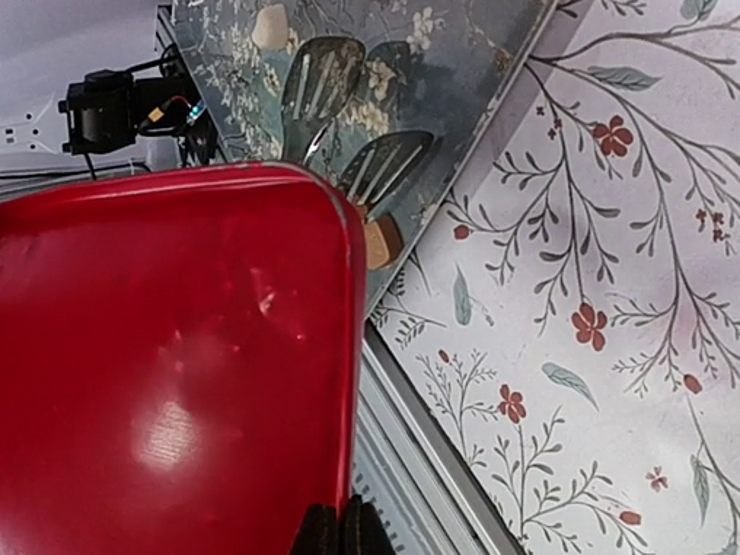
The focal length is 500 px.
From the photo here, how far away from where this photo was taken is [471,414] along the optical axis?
10.02 inches

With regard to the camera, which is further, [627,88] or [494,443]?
[494,443]

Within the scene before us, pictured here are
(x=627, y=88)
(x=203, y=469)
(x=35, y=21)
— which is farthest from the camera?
(x=35, y=21)

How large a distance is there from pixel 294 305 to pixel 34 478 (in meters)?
0.114

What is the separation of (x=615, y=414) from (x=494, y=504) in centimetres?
10.4

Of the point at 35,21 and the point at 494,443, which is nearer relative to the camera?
the point at 494,443

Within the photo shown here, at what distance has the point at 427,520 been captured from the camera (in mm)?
304

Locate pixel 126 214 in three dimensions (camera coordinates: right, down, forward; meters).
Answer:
(-0.085, -0.022, 0.159)

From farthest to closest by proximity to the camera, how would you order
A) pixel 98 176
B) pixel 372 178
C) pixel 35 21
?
pixel 98 176 > pixel 35 21 > pixel 372 178

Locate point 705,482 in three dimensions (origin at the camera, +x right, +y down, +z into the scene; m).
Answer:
(0.128, 0.077, 0.148)

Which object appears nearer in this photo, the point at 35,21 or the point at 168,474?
the point at 168,474

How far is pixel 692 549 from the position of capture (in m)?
0.153

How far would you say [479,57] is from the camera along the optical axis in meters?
0.194

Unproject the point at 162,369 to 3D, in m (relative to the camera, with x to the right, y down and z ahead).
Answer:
(-0.062, 0.028, 0.138)

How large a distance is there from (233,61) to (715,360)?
0.415 m

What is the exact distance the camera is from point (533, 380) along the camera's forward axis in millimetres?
214

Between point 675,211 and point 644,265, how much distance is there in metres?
0.023

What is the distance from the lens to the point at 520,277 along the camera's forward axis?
211 millimetres

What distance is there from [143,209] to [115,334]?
0.145 ft

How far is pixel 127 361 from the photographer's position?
0.464 ft

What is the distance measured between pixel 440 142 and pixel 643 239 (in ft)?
0.344

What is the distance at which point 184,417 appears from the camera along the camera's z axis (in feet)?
0.433

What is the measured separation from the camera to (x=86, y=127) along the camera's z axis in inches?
17.49
